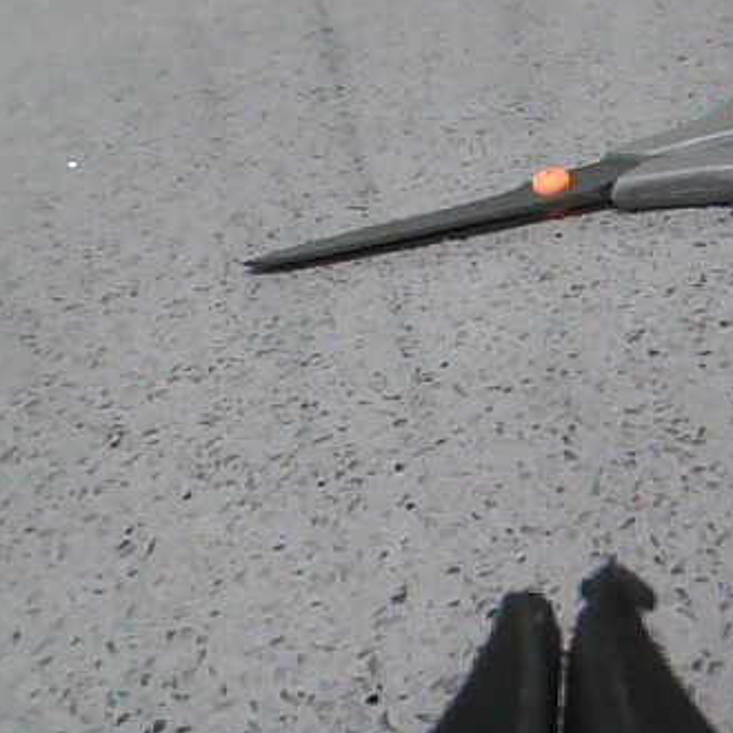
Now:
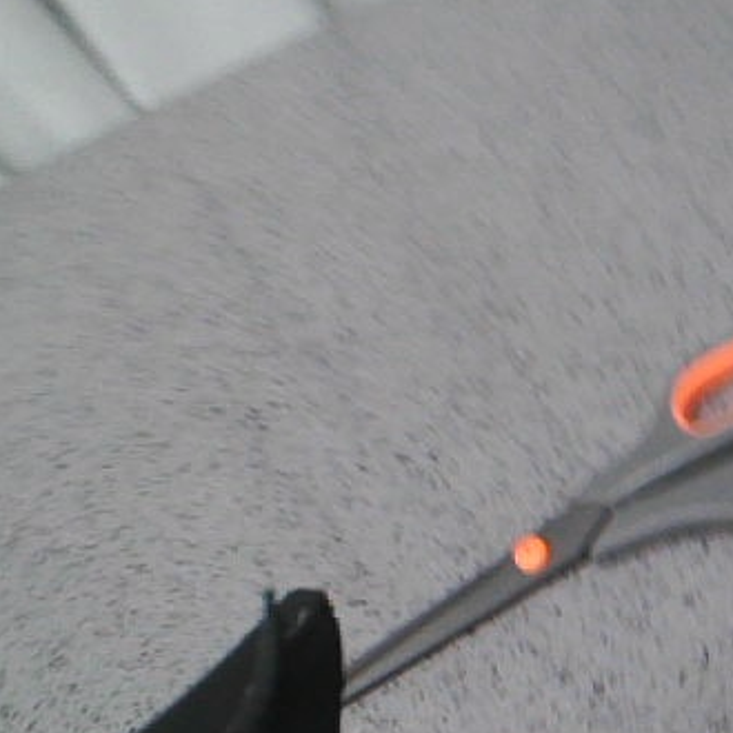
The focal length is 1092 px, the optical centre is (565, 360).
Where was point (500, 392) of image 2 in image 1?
[565, 102]
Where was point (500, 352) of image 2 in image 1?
[577, 79]
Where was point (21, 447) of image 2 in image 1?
[81, 86]
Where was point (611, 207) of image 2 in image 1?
[727, 9]
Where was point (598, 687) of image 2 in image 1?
[577, 287]
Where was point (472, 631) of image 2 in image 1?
[463, 236]
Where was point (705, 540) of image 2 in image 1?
out of view
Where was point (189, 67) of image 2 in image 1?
out of view
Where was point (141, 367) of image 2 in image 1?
[222, 54]
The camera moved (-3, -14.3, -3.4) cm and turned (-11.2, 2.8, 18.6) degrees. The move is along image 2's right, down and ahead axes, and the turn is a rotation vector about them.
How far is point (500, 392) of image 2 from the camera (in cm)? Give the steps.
In image 1: (565, 102)
Lens distortion: small
With the camera's turn undone = (565, 102) rotated by (11.2, -2.8, -18.6) degrees = (386, -111)
Parallax in y = -111 − 392 = -503 px
Pixels from centre = -111 − 360 = -471 px
Depth = (focal length × move down − pixels from centre × move ahead) / parallax = (1092 × (-14.3) − (-471) × (-3.4)) / (-503) = (-15615.6 − 1601.4) / (-503) = -17217 / (-503) = 34.2 cm
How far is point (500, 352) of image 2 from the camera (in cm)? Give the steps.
In image 1: (577, 79)
Lens distortion: small
With the camera's turn undone = (577, 79) rotated by (11.2, -2.8, -18.6) degrees = (390, -140)
Parallax in y = -140 − 352 = -492 px
Pixels from centre = -140 − 360 = -500 px
Depth = (focal length × move down − pixels from centre × move ahead) / parallax = (1092 × (-14.3) − (-500) × (-3.4)) / (-492) = (-15615.6 − 1700) / (-492) = -17315.6 / (-492) = 35.2 cm
